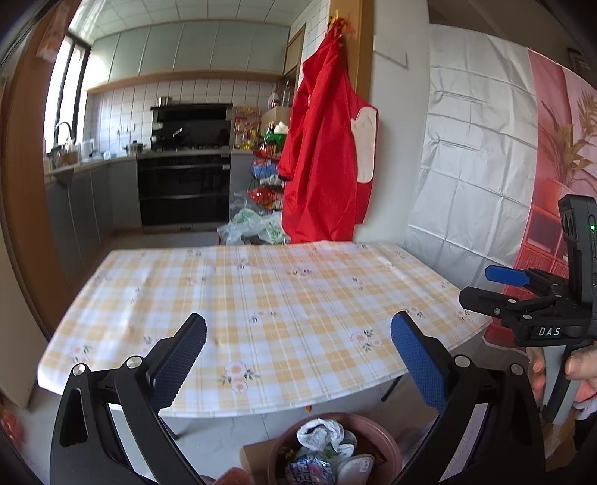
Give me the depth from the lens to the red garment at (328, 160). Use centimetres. 75.2 cm
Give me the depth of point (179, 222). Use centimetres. 199.1 cm
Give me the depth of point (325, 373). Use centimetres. 37.0 cm
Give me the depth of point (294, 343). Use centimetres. 43.3 cm
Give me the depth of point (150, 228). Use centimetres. 188.6 cm
